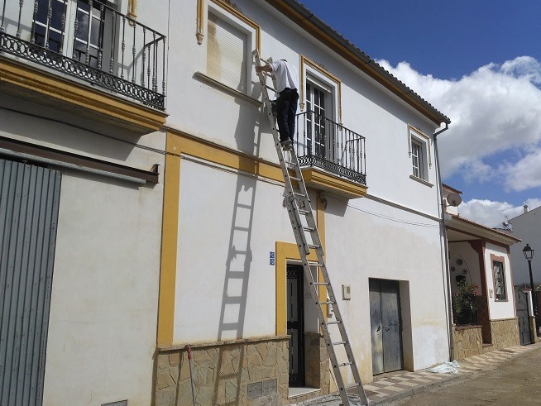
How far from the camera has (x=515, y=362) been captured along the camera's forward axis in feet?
43.5

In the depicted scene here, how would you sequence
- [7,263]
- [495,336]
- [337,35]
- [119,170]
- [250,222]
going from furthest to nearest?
1. [495,336]
2. [337,35]
3. [250,222]
4. [119,170]
5. [7,263]

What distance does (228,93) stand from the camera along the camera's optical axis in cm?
719

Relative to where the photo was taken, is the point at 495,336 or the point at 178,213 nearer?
the point at 178,213

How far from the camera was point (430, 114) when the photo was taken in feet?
43.4

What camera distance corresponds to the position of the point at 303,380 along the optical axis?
26.9 ft

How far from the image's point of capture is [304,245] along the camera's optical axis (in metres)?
6.52

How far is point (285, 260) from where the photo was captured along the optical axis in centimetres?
772

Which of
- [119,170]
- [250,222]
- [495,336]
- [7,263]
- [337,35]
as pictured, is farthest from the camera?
[495,336]

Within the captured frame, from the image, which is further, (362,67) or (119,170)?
(362,67)

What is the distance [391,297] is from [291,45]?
6.05 meters

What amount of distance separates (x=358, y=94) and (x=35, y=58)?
23.9 feet

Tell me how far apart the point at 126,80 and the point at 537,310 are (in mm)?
22914

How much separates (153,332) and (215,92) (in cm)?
351

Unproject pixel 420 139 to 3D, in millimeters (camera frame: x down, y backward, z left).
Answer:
(-1759, -13037, -4147)

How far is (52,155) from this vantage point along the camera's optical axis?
4894mm

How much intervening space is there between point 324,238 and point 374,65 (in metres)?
4.37

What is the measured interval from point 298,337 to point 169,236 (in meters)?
3.55

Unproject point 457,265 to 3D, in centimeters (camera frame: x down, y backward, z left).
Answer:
(215, -1638, -650)

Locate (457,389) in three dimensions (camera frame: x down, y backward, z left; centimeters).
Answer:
(374, -944, -373)

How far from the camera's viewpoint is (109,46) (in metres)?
5.81

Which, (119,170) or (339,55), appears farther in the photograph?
(339,55)

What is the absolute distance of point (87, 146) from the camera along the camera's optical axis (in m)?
5.27
